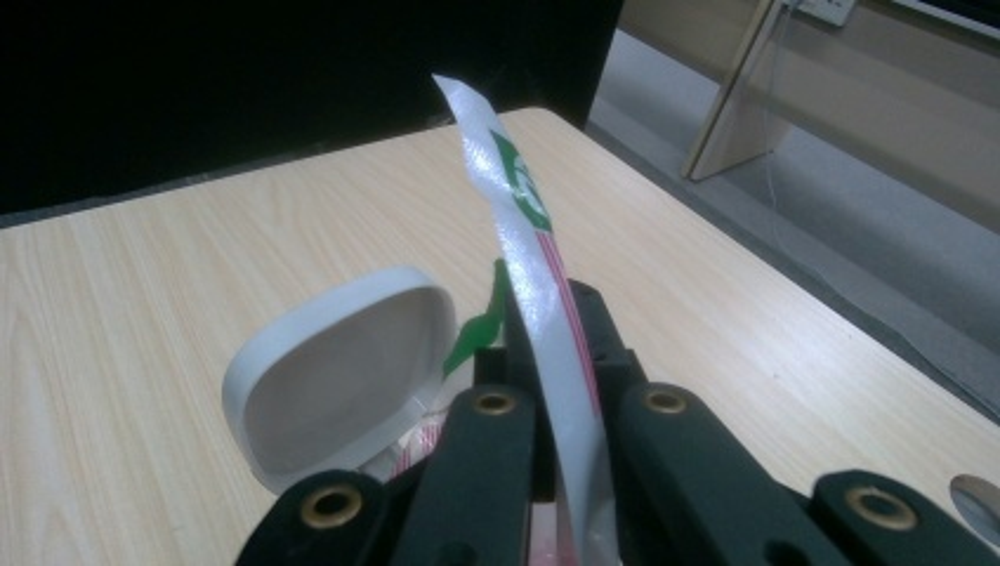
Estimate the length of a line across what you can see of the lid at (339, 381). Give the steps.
Real size: about 7.5 cm
Opposite edges: (233, 435), (457, 323)
Size in pixels = sqrt((457 - 233)^2 + (435 - 323)^2) = 250 px
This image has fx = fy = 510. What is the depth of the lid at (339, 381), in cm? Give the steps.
Depth = focal length * real size / size in pixels = 510 * 7.5 / 250 = 15.3 cm
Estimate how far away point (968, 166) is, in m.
1.17
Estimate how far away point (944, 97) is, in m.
1.15
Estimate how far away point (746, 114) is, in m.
1.64
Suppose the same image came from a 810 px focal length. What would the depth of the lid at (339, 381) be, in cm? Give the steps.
Depth = focal length * real size / size in pixels = 810 * 7.5 / 250 = 24.3 cm
